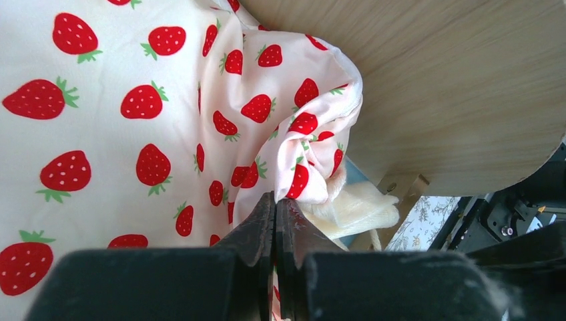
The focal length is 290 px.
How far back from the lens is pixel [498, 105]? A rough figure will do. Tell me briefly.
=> 147 mm from the camera.
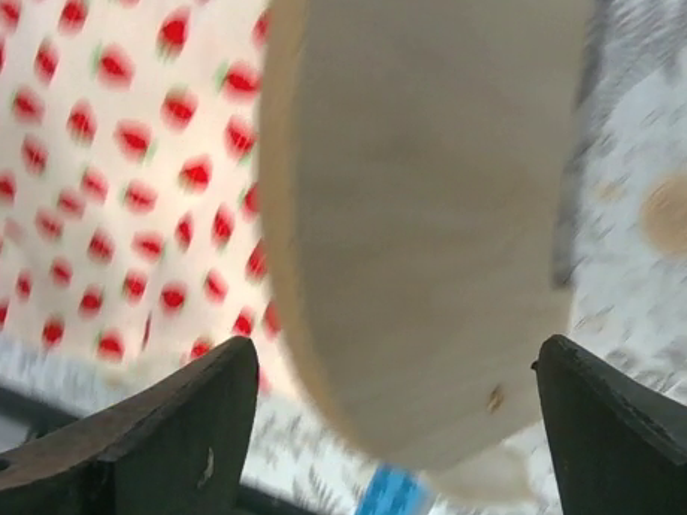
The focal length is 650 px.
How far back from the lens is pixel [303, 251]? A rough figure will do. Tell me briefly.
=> 169 mm from the camera.
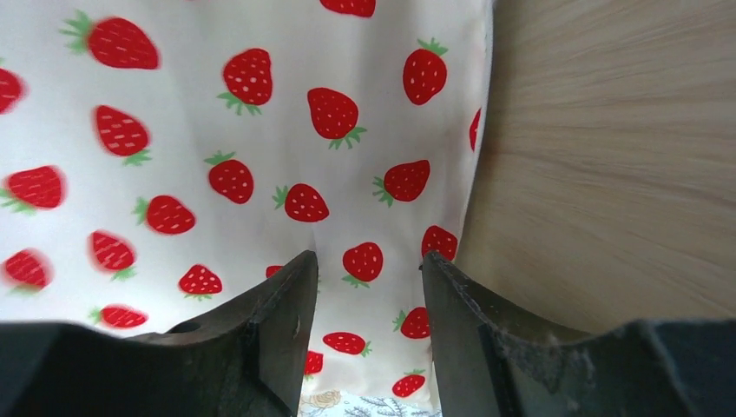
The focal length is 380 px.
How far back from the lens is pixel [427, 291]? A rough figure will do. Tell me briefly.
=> 137 mm from the camera.
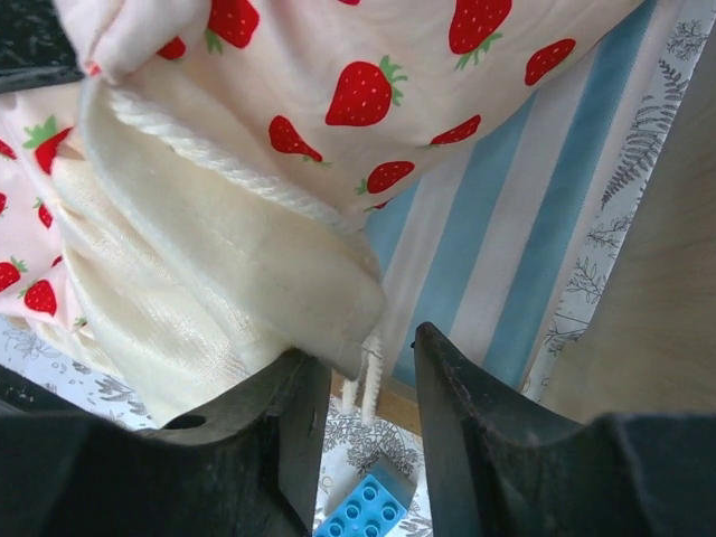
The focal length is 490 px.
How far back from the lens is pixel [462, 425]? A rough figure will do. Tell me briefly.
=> 72 mm from the camera.
